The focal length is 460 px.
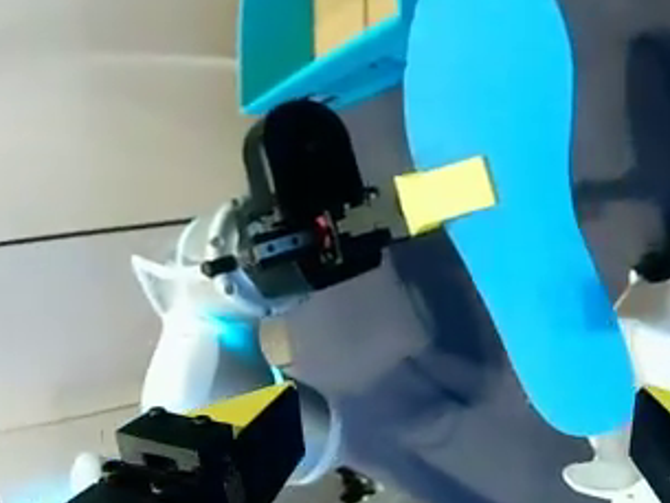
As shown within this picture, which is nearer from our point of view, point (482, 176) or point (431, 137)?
point (482, 176)

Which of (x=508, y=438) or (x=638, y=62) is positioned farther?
(x=508, y=438)

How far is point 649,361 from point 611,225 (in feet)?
0.51

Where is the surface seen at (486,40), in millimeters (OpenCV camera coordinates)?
(63, -94, 182)

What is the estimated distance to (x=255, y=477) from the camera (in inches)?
3.65

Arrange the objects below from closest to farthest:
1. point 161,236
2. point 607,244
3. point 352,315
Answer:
point 607,244, point 352,315, point 161,236

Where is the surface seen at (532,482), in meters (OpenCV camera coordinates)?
(0.224, 0.291, 0.482)

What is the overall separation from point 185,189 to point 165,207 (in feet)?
0.34

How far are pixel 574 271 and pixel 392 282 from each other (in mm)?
472

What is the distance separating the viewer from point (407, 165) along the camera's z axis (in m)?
0.58

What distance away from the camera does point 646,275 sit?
13.34 inches

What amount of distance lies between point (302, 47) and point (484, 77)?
60.6 cm

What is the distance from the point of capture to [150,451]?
0.08 metres

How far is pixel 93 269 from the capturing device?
1.44 metres

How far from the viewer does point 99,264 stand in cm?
144.7

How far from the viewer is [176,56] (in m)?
1.67

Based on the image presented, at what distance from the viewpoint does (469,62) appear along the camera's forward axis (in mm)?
190

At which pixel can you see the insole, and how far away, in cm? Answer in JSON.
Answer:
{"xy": [508, 198], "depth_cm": 18.4}
